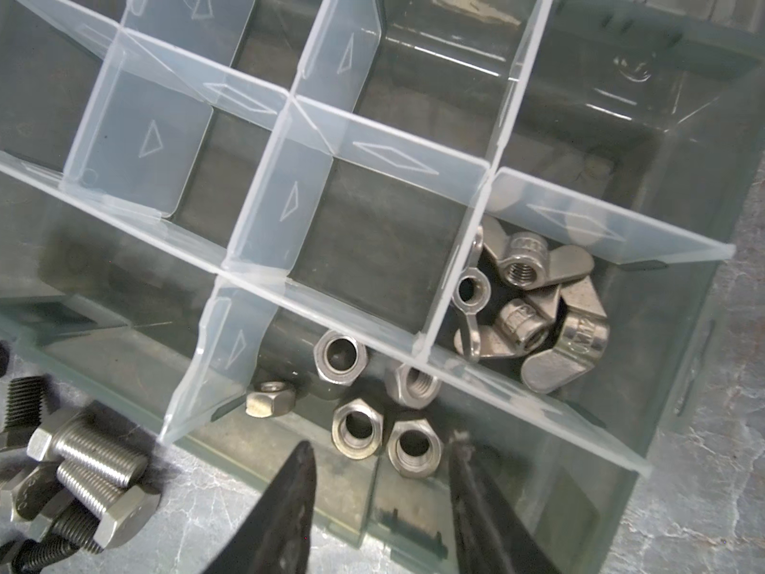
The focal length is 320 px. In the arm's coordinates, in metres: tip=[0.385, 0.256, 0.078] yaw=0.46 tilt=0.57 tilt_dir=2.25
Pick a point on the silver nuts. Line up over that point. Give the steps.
Silver nuts: at (358, 427)
Where the gripper would land: (396, 401)
Gap right in the image ≈ -0.017 m
Gap up in the image ≈ -0.010 m
Image right, in the arm's axes = (cos(yaw), sin(yaw)) = (cos(0.46), sin(0.46)) = (0.896, 0.444)
Image up, in the arm's axes = (-sin(yaw), cos(yaw)) = (-0.444, 0.896)
Move = gap right × image right + gap up × image up = -0.017 × (0.896, 0.444) + (-0.010) × (-0.444, 0.896) = (-0.011, -0.017) m
Goal = tip + move = (0.385, 0.256) + (-0.011, -0.017) = (0.374, 0.239) m
Distance to move = √((-0.011)² + (-0.017)²) = 0.02025 m
Lined up to begin with (within 0.02 m)? 0.02025 ≥ 0.02, so no
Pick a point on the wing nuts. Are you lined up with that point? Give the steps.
Wing nuts: at (530, 308)
Where the gripper would land: (396, 401)
Gap right in the image ≈ 0.059 m
Gap up in the image ≈ 0.043 m
Image right, in the arm's axes = (cos(yaw), sin(yaw)) = (cos(0.46), sin(0.46)) = (0.896, 0.444)
Image up, in the arm's axes = (-sin(yaw), cos(yaw)) = (-0.444, 0.896)
Move = gap right × image right + gap up × image up = 0.059 × (0.896, 0.444) + 0.043 × (-0.444, 0.896) = (0.034, 0.065) m
Goal = tip + move = (0.385, 0.256) + (0.034, 0.065) = (0.419, 0.321) m
Distance to move = √(0.034² + 0.065²) = 0.073 m
Lined up (within 0.02 m)? 0.073 ≥ 0.02, so no
